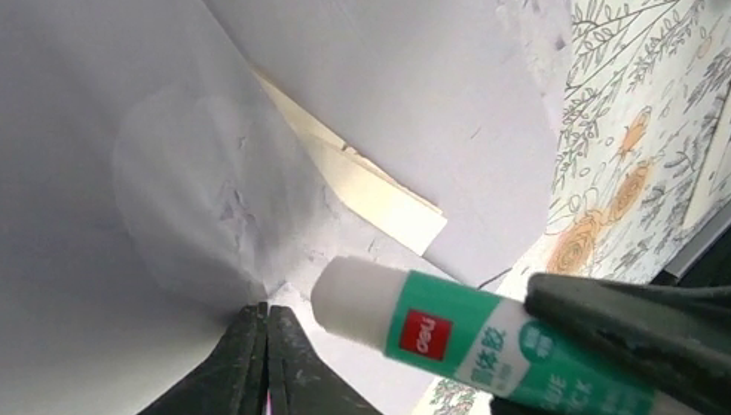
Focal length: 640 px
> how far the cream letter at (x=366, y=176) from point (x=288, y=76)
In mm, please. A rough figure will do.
40 millimeters
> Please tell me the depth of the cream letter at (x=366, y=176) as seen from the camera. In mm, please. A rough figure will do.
158 millimeters
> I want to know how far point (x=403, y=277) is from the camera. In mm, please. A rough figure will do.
132 millimeters
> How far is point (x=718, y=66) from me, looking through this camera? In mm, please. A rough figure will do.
306 millimeters
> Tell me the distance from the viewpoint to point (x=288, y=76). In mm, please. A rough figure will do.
125 millimeters
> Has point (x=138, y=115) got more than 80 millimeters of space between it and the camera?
yes
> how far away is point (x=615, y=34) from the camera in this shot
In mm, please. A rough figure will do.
220 millimeters
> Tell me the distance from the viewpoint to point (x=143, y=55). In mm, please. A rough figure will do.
99 millimeters
